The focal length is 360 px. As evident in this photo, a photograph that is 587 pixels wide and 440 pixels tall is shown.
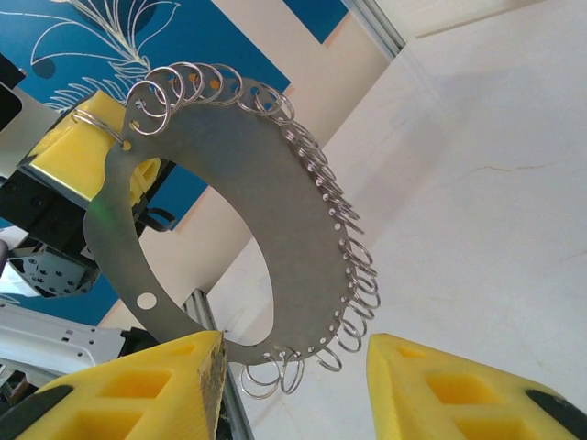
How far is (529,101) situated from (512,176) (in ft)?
0.372

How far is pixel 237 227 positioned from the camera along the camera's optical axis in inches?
32.22

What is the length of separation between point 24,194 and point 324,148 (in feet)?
2.078

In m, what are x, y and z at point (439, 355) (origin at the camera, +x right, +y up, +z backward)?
(0.032, -0.029, -0.076)

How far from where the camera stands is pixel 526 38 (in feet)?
1.603

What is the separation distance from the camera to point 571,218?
30.2cm

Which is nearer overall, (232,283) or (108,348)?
(108,348)

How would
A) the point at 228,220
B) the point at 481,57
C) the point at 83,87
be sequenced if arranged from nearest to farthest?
the point at 481,57, the point at 83,87, the point at 228,220

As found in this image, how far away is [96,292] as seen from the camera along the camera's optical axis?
738 millimetres

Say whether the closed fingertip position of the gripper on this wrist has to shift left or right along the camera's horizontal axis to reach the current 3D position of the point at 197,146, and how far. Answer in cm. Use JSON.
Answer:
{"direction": "left", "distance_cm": 3.9}

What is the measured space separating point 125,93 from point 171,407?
28.90 inches

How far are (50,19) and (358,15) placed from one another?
1.961ft

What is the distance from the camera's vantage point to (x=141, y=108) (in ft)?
0.461

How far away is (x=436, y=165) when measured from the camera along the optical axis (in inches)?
18.56

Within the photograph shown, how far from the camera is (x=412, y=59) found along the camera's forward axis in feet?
2.362

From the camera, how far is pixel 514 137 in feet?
1.320

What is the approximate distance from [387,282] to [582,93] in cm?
28.2

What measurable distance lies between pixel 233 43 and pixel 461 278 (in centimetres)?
62.5

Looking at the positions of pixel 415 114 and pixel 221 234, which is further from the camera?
pixel 221 234

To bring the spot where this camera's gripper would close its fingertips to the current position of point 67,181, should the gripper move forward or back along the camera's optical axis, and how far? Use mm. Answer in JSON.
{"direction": "forward", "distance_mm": 67}

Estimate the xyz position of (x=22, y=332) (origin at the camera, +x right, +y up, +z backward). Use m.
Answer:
(-0.316, -0.132, -0.419)

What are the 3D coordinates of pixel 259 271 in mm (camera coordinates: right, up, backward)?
(-59, -94, -658)

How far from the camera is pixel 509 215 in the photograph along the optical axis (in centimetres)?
34.7

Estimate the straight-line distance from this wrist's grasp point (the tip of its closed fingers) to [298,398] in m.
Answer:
0.354

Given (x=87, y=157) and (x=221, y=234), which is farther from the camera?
(x=221, y=234)

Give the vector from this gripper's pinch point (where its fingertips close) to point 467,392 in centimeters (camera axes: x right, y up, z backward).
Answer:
(3.3, 0.0, 2.4)

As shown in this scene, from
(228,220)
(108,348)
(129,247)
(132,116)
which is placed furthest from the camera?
(228,220)
